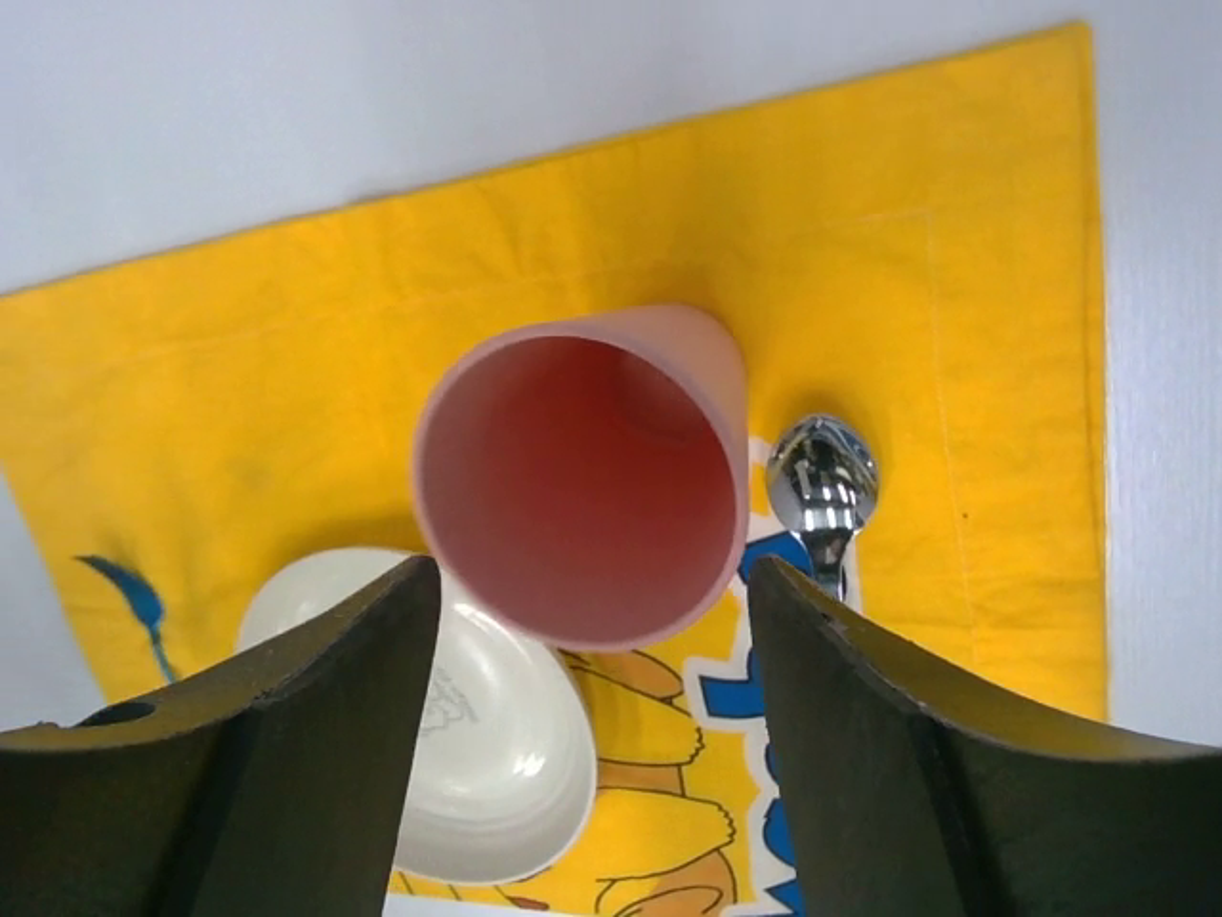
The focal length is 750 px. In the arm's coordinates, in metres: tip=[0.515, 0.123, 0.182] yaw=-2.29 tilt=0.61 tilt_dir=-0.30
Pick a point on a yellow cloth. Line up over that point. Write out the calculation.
Yellow cloth: at (888, 234)
Where the gripper would land: (707, 394)
Error right in the picture: about 0.061 m
Error up in the picture: about 0.063 m
Picture right, in the arm's axes = (cos(yaw), sin(yaw)) = (cos(-2.29), sin(-2.29)) = (-0.659, -0.752)
Picture up, in the arm's axes = (-sin(yaw), cos(yaw)) = (0.752, -0.659)
Move = error right * picture right + error up * picture up = 0.061 * (-0.659, -0.752) + 0.063 * (0.752, -0.659) = (0.007, -0.087) m
New position = tip + move = (0.515, 0.123) + (0.007, -0.087) = (0.522, 0.036) m
Distance to move = sqrt(0.007^2 + (-0.087)^2) = 0.087 m
Lined up already (within 0.02 m)? 0.087 >= 0.02, so no
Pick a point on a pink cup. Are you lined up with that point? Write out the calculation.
Pink cup: at (579, 457)
Where the gripper would land: (707, 394)
Error right in the picture: about -0.037 m
Error up in the picture: about -0.014 m
Picture right, in the arm's axes = (cos(yaw), sin(yaw)) = (cos(-2.29), sin(-2.29)) = (-0.659, -0.752)
Picture up, in the arm's axes = (-sin(yaw), cos(yaw)) = (0.752, -0.659)
Move = error right * picture right + error up * picture up = -0.037 * (-0.659, -0.752) + (-0.014) * (0.752, -0.659) = (0.014, 0.037) m
New position = tip + move = (0.515, 0.123) + (0.014, 0.037) = (0.529, 0.160) m
Distance to move = sqrt(0.014^2 + 0.037^2) = 0.040 m
Lined up (within 0.02 m)? 0.040 >= 0.02, so no
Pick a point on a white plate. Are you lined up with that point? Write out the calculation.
White plate: at (506, 763)
Where the gripper would land: (707, 394)
Error right in the picture: about -0.094 m
Error up in the picture: about -0.204 m
Picture right, in the arm's axes = (cos(yaw), sin(yaw)) = (cos(-2.29), sin(-2.29)) = (-0.659, -0.752)
Picture up, in the arm's axes = (-sin(yaw), cos(yaw)) = (0.752, -0.659)
Move = error right * picture right + error up * picture up = -0.094 * (-0.659, -0.752) + (-0.204) * (0.752, -0.659) = (-0.091, 0.205) m
New position = tip + move = (0.515, 0.123) + (-0.091, 0.205) = (0.424, 0.328) m
Distance to move = sqrt((-0.091)^2 + 0.205^2) = 0.224 m
Lined up (within 0.02 m)? 0.224 >= 0.02, so no
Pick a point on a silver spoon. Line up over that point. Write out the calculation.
Silver spoon: at (821, 472)
Where the gripper would land: (707, 394)
Error right in the picture: about 0.046 m
Error up in the picture: about -0.019 m
Picture right, in the arm's axes = (cos(yaw), sin(yaw)) = (cos(-2.29), sin(-2.29)) = (-0.659, -0.752)
Picture up, in the arm's axes = (-sin(yaw), cos(yaw)) = (0.752, -0.659)
Move = error right * picture right + error up * picture up = 0.046 * (-0.659, -0.752) + (-0.019) * (0.752, -0.659) = (-0.045, -0.022) m
New position = tip + move = (0.515, 0.123) + (-0.045, -0.022) = (0.470, 0.101) m
Distance to move = sqrt((-0.045)^2 + (-0.022)^2) = 0.050 m
Lined up already (within 0.02 m)? 0.050 >= 0.02, so no
